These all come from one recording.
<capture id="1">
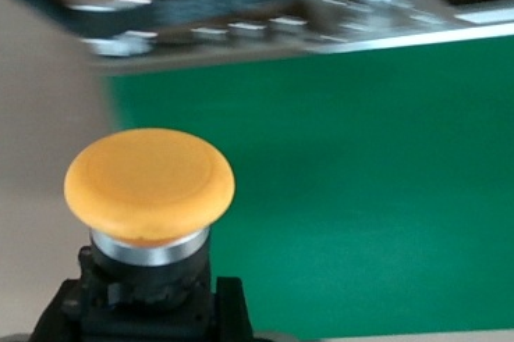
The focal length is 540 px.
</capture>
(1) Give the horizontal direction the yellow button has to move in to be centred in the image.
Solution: right
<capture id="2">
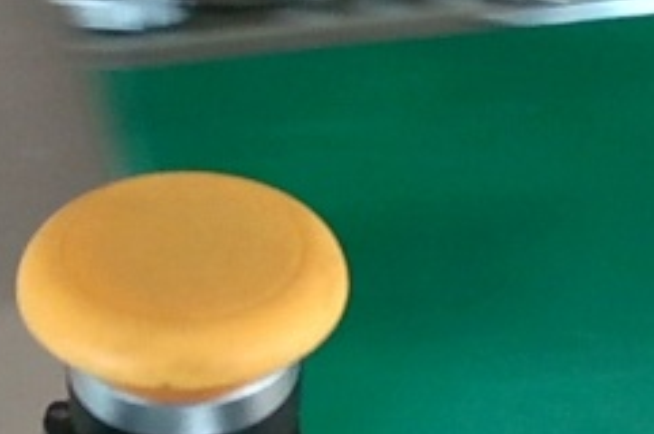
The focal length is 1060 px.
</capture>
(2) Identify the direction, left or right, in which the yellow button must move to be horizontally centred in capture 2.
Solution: right
